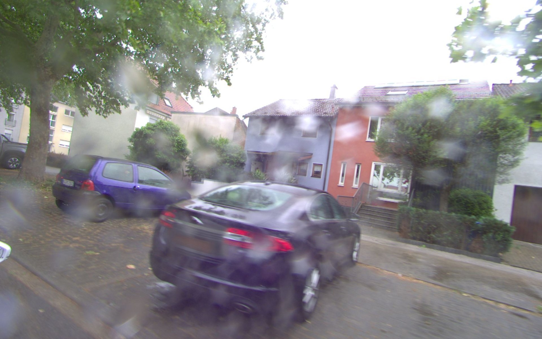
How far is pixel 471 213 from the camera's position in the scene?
1042 centimetres

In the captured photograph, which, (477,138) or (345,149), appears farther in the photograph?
(345,149)

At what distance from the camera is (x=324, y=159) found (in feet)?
59.0

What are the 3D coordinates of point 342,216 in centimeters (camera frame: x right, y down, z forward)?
(126, 68, 496)

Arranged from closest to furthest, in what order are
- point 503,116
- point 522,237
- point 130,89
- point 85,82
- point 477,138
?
point 503,116 → point 477,138 → point 522,237 → point 85,82 → point 130,89

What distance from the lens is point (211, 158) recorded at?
19.1m

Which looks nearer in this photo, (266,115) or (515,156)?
(515,156)

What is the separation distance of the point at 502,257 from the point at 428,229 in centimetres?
223

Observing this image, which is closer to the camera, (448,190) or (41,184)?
(41,184)

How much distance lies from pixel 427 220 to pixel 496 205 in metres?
4.56

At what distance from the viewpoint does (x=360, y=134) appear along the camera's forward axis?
17.0 meters

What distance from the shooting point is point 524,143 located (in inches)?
437

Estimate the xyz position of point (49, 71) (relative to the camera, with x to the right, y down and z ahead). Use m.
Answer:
(-7.70, -3.52, 9.65)

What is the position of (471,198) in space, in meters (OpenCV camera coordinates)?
(7.54, 0.77, 10.56)

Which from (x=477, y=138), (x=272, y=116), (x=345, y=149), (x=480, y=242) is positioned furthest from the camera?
(x=272, y=116)

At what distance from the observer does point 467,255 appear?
337 inches

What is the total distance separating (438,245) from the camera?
8.97 metres

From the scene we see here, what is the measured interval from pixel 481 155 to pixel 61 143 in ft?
202

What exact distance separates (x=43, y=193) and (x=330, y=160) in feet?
46.7

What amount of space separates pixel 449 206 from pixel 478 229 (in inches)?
103

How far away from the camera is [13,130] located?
4350 cm

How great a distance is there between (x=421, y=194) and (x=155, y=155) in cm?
1652

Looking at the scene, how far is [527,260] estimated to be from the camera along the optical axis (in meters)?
8.73
